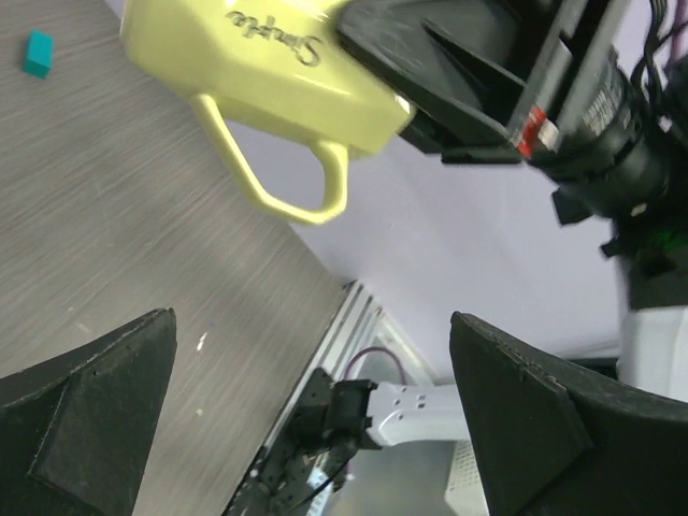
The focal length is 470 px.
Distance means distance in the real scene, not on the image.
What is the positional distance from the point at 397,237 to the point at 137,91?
18.35 inches

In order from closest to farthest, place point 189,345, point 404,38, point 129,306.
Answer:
point 404,38, point 129,306, point 189,345

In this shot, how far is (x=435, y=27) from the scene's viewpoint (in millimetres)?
179

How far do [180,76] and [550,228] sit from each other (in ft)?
2.093

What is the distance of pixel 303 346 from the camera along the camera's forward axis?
0.734 m

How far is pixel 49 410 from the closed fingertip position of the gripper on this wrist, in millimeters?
83

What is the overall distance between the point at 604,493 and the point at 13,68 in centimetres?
70.5

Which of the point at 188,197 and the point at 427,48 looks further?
the point at 188,197

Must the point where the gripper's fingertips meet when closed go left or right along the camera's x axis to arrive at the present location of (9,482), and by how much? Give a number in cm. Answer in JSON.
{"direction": "left", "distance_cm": 4.0}

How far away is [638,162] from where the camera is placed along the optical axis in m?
0.240

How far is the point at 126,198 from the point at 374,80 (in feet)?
1.676

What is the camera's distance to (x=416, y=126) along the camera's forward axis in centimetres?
20.9

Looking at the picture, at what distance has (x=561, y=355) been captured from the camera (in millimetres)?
819

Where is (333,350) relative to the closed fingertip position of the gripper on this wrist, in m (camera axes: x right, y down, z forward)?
(-0.008, 0.136, 0.627)

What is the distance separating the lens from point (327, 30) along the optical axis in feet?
0.554

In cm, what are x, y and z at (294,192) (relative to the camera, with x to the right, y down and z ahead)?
(-8.7, -11.2, 80.1)

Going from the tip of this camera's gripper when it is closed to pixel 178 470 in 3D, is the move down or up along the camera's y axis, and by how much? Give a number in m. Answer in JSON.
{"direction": "down", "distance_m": 0.226}

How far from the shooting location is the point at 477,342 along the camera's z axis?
0.124 meters

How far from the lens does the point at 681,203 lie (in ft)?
0.853

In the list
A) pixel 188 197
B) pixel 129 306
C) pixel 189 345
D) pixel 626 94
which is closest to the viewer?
pixel 626 94

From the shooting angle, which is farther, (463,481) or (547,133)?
(463,481)

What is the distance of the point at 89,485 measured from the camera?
91mm

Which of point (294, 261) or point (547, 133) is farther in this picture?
point (294, 261)

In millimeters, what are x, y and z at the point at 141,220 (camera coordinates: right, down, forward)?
(-269, -49, 601)

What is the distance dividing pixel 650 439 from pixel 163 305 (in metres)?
0.588

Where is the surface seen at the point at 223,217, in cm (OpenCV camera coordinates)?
(-18.7, -6.2, 70.8)

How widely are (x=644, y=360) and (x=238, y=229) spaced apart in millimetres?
551
